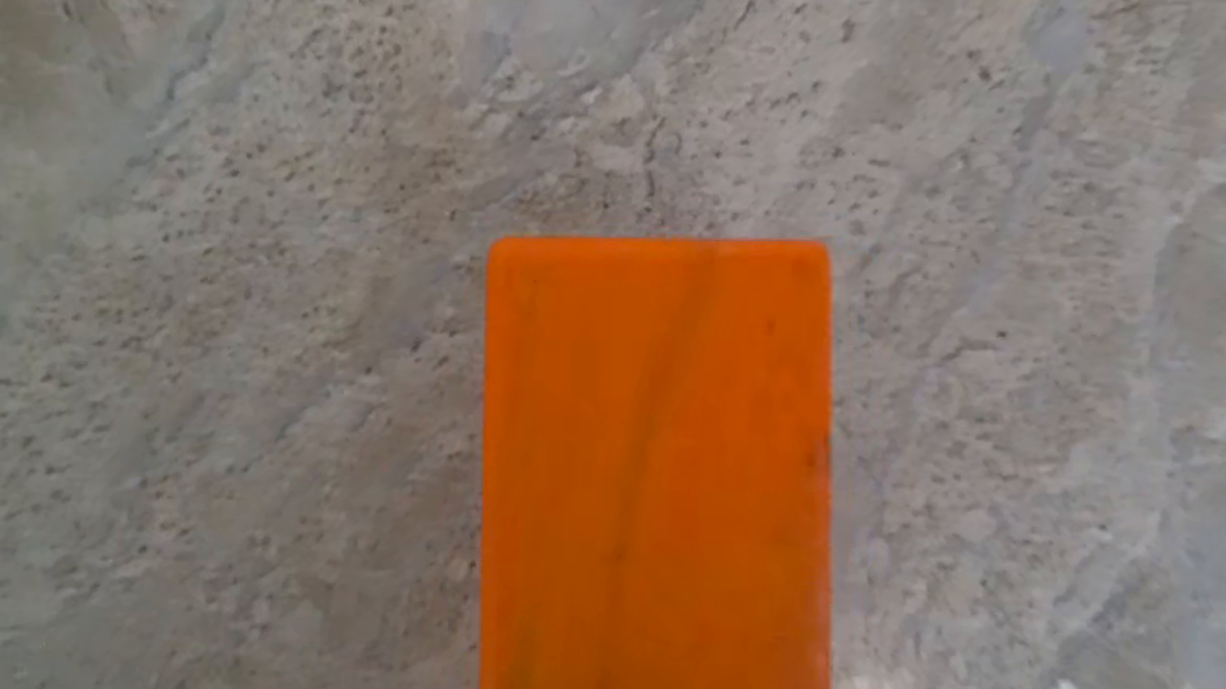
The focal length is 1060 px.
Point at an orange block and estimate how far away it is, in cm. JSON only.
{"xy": [650, 546], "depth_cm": 10.0}
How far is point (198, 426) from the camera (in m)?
0.11
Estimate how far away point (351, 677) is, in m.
0.11
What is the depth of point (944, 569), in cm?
12.0
